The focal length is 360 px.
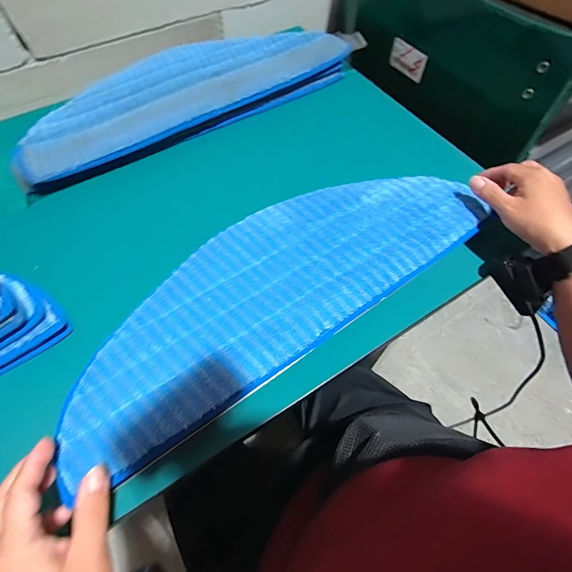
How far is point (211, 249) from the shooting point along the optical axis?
1.286 feet

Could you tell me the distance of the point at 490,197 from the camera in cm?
39.9

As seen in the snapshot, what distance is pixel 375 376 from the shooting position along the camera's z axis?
1.983 ft

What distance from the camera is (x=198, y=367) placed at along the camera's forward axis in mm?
328

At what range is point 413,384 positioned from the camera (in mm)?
1100

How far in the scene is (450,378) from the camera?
1101 millimetres

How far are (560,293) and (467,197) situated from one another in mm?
145

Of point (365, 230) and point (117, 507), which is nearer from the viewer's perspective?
point (117, 507)

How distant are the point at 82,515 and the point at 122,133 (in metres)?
0.447

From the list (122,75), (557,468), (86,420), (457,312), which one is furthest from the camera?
(457,312)

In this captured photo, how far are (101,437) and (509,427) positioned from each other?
113.3cm

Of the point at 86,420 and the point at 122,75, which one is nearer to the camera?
the point at 86,420

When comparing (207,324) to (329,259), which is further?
(329,259)

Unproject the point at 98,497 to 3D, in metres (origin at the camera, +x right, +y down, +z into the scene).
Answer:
(-0.130, 0.146, 0.251)

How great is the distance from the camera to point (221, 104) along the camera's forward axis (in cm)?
52.8

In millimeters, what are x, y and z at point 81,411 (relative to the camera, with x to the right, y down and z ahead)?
(-174, 107, 310)

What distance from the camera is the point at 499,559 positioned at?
0.186 m

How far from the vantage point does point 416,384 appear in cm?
109.9

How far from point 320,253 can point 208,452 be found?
22.5 cm

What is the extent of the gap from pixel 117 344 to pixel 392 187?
0.350m

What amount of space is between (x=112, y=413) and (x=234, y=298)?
14.5cm

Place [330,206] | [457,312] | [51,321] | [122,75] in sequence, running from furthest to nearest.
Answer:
[457,312] → [122,75] → [330,206] → [51,321]

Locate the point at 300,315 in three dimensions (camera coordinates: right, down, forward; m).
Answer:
(0.014, 0.029, 0.354)
